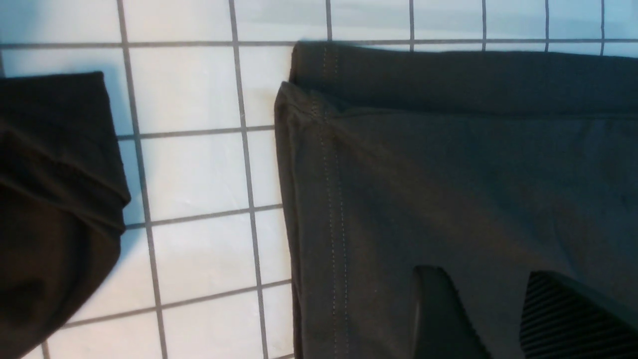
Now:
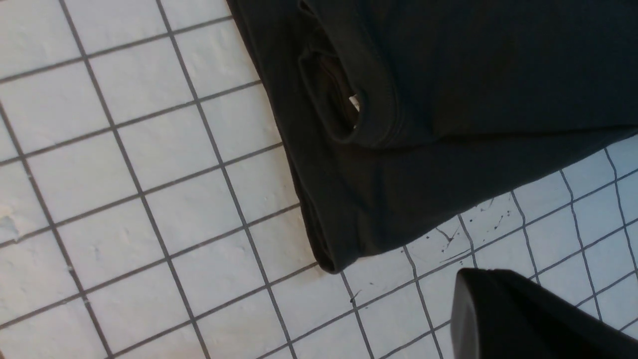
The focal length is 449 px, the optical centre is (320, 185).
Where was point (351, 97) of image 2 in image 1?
out of view
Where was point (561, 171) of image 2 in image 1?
out of view
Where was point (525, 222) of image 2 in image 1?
out of view
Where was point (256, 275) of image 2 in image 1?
out of view
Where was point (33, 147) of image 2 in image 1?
out of view
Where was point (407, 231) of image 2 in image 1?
out of view
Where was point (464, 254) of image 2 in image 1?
out of view
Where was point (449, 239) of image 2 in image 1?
out of view
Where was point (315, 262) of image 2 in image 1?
out of view
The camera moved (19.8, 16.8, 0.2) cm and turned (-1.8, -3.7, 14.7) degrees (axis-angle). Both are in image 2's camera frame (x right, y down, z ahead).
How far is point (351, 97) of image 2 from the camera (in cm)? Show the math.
In image 1: out of view, so can't triangulate
Depth ≈ 26.0 cm
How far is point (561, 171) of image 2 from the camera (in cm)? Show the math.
In image 1: out of view, so can't triangulate
Depth ≈ 34.7 cm
